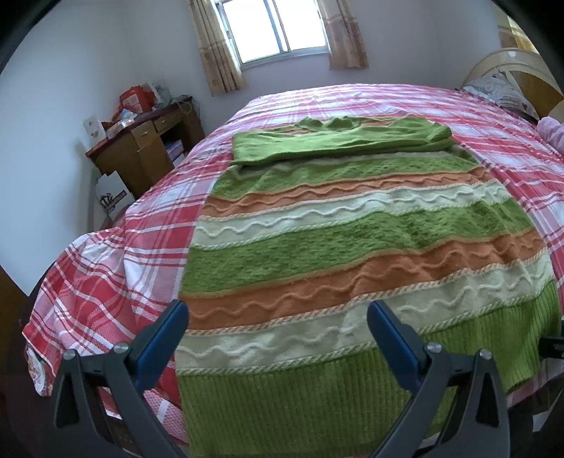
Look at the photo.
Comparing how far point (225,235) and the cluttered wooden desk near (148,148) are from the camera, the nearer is point (225,235).
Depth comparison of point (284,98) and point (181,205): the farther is point (284,98).
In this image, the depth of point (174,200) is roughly 31.1 centimetres.
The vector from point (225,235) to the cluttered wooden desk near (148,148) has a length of 162.9 centimetres.
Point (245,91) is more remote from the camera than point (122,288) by 164.9 centimetres.
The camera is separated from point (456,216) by 16.1 centimetres.
